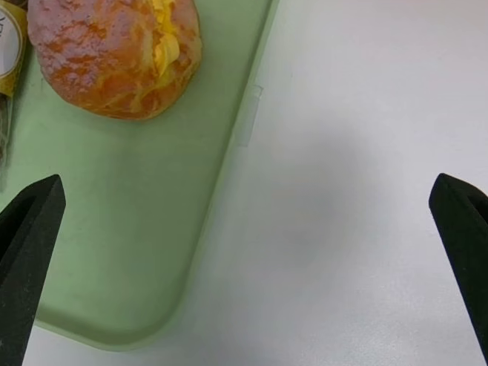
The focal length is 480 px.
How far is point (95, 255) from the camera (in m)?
0.236
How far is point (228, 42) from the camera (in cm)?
23.9
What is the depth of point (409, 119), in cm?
22.4
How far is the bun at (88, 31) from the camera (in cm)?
20.5
